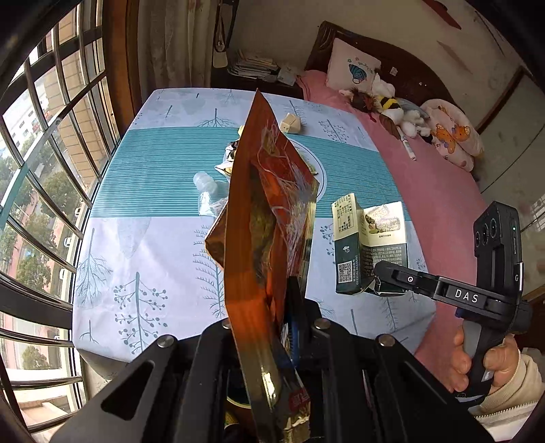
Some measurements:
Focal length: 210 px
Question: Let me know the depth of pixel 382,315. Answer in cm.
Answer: 29.0 centimetres

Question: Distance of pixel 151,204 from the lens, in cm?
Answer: 28.5 centimetres

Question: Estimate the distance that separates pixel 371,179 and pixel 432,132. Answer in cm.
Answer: 145.8 centimetres

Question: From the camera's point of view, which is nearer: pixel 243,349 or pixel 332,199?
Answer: pixel 243,349

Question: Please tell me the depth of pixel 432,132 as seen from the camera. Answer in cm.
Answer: 118.6 centimetres

